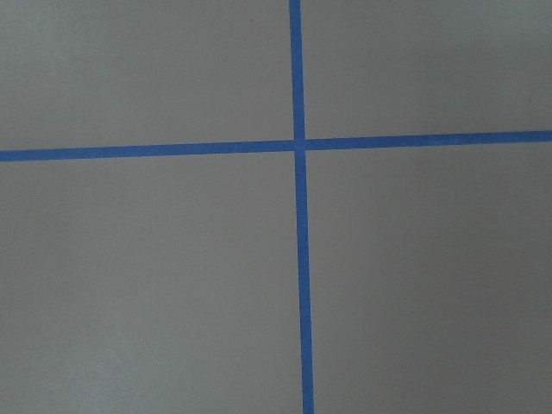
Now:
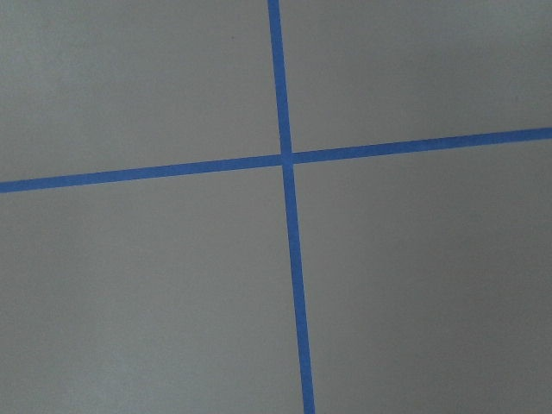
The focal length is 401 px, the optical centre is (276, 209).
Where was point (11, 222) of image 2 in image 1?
[14, 193]
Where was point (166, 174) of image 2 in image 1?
[176, 153]
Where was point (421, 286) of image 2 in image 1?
[424, 279]
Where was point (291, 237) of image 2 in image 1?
[299, 223]
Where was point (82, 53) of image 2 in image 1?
[97, 24]
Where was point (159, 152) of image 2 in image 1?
[171, 130]
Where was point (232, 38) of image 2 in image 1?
[251, 20]
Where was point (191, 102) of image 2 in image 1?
[206, 82]
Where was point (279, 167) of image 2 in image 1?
[292, 153]
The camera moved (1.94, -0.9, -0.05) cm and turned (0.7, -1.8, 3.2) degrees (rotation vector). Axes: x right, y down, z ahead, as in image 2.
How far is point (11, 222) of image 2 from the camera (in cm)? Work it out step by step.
In image 1: (14, 193)
Lens distortion: small
With the camera's turn undone = (14, 193) rotated by (-0.7, 1.8, -3.2) degrees = (31, 212)
Disparity in x = 31 − 11 = 20 px
Pixels from centre = 31 − 276 = -245 px
Depth = (focal length × move right − pixels from centre × move ahead) ÷ disparity = (401 × 1.94 − (-245) × (-0.05)) ÷ 20 = (777.94 − 12.25) ÷ 20 = 765.69 ÷ 20 = 38.3 cm
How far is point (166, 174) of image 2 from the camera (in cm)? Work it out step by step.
In image 1: (176, 153)
Lens distortion: small
With the camera's turn undone = (176, 153) rotated by (-0.7, 1.8, -3.2) degrees = (187, 164)
Disparity in x = 187 − 166 = 21 px
Pixels from centre = 187 − 276 = -89 px
Depth = (focal length × move right − pixels from centre × move ahead) ÷ disparity = (401 × 1.94 − (-89) × (-0.05)) ÷ 21 = (777.94 − 4.45) ÷ 21 = 773.49 ÷ 21 = 36.8 cm
